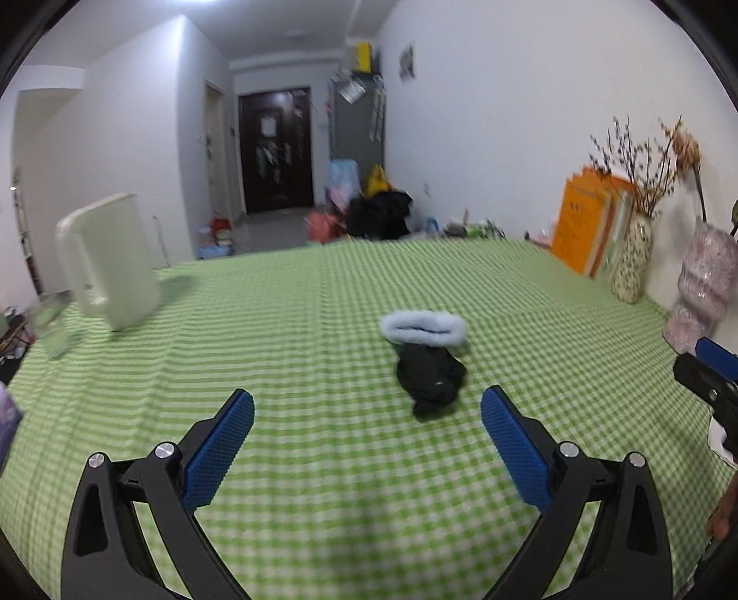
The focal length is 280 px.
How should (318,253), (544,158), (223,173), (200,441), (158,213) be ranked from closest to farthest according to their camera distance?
(200,441) → (318,253) → (544,158) → (158,213) → (223,173)

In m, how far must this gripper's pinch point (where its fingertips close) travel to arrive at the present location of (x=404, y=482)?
0.11

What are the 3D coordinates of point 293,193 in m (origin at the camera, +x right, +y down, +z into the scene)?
(-1.169, -1.902, 4.176)

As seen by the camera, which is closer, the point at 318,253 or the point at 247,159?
the point at 318,253

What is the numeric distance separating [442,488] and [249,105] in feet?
16.08

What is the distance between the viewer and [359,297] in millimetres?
410

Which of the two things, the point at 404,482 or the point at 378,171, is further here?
the point at 378,171

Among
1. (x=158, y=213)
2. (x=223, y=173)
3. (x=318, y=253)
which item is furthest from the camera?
(x=223, y=173)

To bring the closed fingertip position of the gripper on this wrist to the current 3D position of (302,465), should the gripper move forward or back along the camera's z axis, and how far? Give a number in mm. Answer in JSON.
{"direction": "forward", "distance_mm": 63}

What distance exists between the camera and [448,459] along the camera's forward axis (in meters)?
0.20

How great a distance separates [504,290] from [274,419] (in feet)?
1.31

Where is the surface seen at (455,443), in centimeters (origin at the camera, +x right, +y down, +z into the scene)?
(7.3, 10.8, 20.8)

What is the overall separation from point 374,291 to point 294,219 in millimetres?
3766

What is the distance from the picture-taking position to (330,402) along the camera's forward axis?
9.81 inches

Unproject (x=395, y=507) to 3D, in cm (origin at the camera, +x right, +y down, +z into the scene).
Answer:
(2.1, 13.7, 16.3)

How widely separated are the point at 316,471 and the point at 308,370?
0.11 metres

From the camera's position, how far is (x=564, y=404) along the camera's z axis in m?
0.23

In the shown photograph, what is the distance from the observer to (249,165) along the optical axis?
3796mm

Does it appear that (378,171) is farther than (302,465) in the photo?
Yes

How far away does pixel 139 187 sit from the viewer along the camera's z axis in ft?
5.95

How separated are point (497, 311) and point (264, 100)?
4.70 meters

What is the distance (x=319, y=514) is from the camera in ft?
0.52

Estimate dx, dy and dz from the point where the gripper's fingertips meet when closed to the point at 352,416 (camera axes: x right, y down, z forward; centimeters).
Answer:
(-1.1, 5.6, 10.5)

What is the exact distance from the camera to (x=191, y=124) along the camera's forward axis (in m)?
1.98

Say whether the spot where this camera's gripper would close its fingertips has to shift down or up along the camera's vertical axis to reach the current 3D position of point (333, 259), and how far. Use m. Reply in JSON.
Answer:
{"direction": "up", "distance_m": 0.136}

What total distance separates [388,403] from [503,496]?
5.20 inches

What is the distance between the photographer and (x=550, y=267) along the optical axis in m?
0.53
